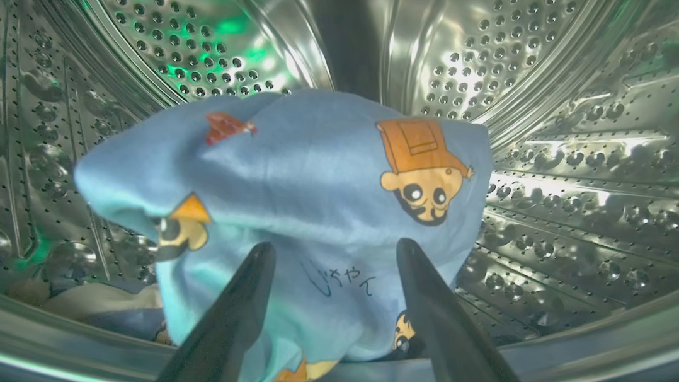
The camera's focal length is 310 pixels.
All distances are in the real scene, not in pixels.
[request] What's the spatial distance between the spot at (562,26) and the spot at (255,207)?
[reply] approximately 0.339 metres
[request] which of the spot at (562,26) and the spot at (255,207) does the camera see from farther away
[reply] the spot at (562,26)
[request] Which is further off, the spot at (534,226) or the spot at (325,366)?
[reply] the spot at (534,226)
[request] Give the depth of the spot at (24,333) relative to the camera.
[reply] approximately 0.116 metres
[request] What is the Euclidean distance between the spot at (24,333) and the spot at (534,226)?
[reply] approximately 0.339 metres
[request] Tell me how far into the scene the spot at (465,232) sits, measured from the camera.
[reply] approximately 0.146 metres
